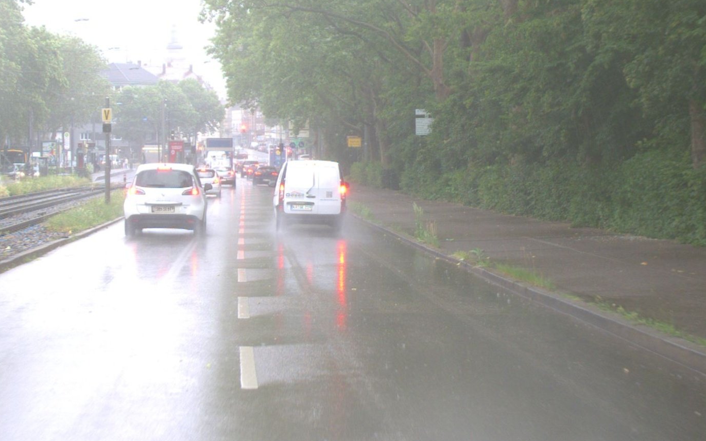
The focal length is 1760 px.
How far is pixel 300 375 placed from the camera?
13.1 metres

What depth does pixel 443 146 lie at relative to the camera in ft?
219

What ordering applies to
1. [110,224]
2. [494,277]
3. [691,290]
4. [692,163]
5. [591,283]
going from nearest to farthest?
[691,290] < [591,283] < [494,277] < [692,163] < [110,224]

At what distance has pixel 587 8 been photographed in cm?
3483

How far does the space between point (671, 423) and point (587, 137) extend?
3039 centimetres

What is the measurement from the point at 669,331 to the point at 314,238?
22.0 meters

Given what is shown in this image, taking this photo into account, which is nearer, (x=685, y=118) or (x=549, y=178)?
(x=685, y=118)

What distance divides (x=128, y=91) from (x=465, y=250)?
23.5m

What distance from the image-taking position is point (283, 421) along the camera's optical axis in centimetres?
1081

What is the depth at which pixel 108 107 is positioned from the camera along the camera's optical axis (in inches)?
2126

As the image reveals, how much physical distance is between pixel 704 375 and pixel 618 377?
90cm

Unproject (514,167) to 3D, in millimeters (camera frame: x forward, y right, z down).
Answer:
(54148, 4929, -1612)

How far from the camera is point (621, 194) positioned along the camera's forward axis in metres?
39.9

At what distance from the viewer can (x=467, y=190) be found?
2592 inches

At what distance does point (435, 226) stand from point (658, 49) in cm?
621

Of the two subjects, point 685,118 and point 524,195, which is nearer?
point 685,118

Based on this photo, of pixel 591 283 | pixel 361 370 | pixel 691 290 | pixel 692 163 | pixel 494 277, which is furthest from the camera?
pixel 692 163

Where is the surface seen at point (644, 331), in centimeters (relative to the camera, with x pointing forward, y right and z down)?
(1645, 271, 102)

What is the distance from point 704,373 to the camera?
46.4 ft

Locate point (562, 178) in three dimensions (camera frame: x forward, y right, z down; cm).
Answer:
(4511, 532, -108)

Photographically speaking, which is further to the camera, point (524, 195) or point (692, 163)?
point (524, 195)

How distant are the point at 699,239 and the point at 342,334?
1581 cm

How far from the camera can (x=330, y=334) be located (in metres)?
16.8
